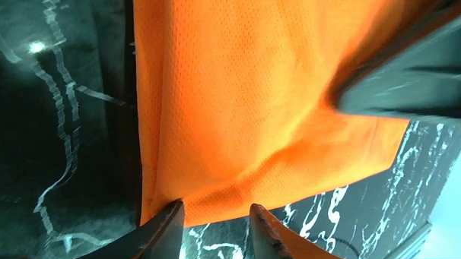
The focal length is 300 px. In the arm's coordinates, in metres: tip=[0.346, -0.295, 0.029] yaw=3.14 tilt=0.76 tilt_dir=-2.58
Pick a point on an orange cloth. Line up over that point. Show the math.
Orange cloth: pixel (240, 65)
Going straight down, the gripper lands at: (212, 209)
Error right in the image ~ 0.010 m
Error up in the image ~ 0.070 m
Image right, in the arm's axes = (cos(yaw), sin(yaw)) = (cos(3.14), sin(3.14)) = (-1.000, 0.002)
Image up, in the arm's axes = (-sin(yaw), cos(yaw)) = (-0.002, -1.000)
Move = error right * image right + error up * image up = 0.010 * (-1.000, 0.002) + 0.070 * (-0.002, -1.000) = (-0.010, -0.070) m
Target = tip + move = (0.346, -0.295) + (-0.010, -0.070) = (0.336, -0.365) m
Distance to move = sqrt((-0.010)**2 + (-0.070)**2) = 0.071 m
Lined up before moving (within 0.02 m)? 0.071 >= 0.02, so no
